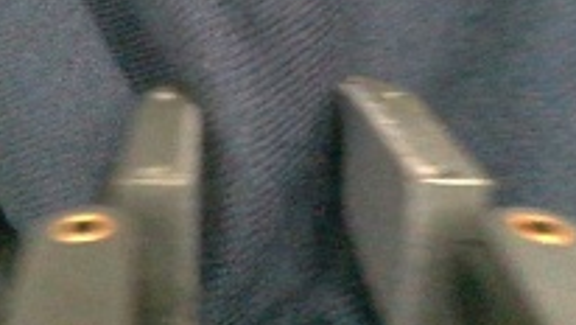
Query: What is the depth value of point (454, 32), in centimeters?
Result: 12.6cm
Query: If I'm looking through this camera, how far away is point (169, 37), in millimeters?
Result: 102mm
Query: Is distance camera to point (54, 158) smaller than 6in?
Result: yep
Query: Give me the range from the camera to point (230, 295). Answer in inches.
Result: 3.8in
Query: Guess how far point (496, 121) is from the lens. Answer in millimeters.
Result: 114mm
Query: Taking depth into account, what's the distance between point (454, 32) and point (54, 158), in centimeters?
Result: 8.2cm
